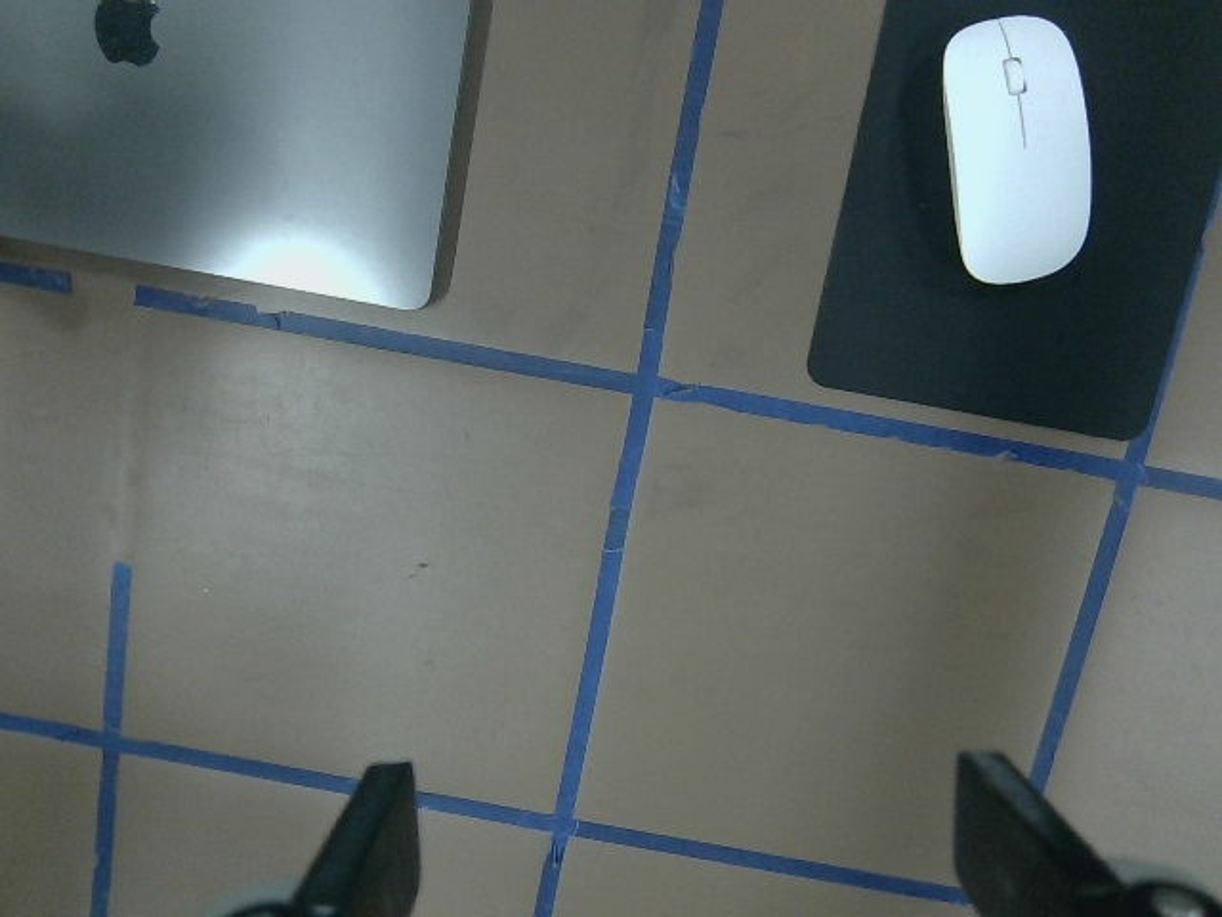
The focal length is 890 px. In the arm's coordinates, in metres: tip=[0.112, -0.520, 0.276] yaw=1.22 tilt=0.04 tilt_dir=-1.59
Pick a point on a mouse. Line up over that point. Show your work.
Mouse: at (1012, 81)
Spot straight below the gripper: (661, 505)
Error right in the picture ≈ 0.151 m
Error up in the picture ≈ 0.185 m
Picture right, in the arm's axes = (cos(yaw), sin(yaw)) = (cos(1.22), sin(1.22)) = (0.344, 0.939)
Picture up, in the arm's axes = (-sin(yaw), cos(yaw)) = (-0.939, 0.344)
Move = error right × picture right + error up × picture up = 0.151 × (0.344, 0.939) + 0.185 × (-0.939, 0.344) = (-0.122, 0.205) m
New position = tip + move = (0.112, -0.520) + (-0.122, 0.205) = (-0.010, -0.315) m
Distance to move = √((-0.122)² + 0.205²) = 0.239 m
Lined up before the move (within 0.02 m)? 0.239 ≥ 0.02, so no
